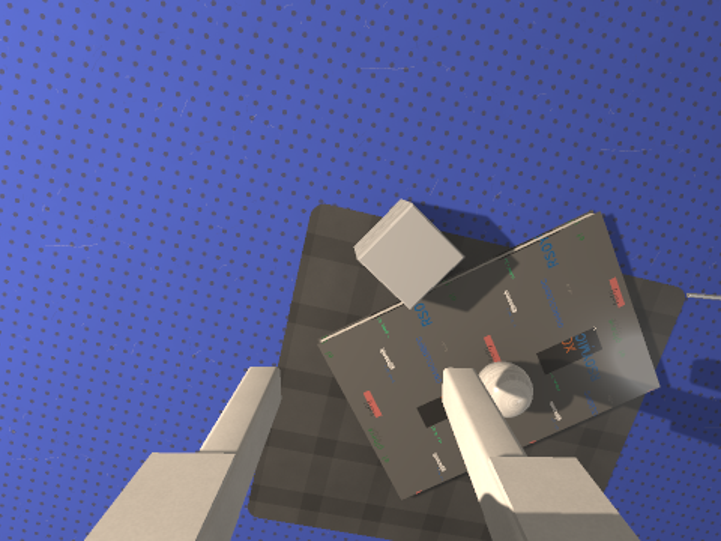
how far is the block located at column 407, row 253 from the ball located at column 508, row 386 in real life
12.0 cm.
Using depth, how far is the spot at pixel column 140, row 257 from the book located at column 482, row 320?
26.0 cm.
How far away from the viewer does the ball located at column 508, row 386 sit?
29.4 cm.
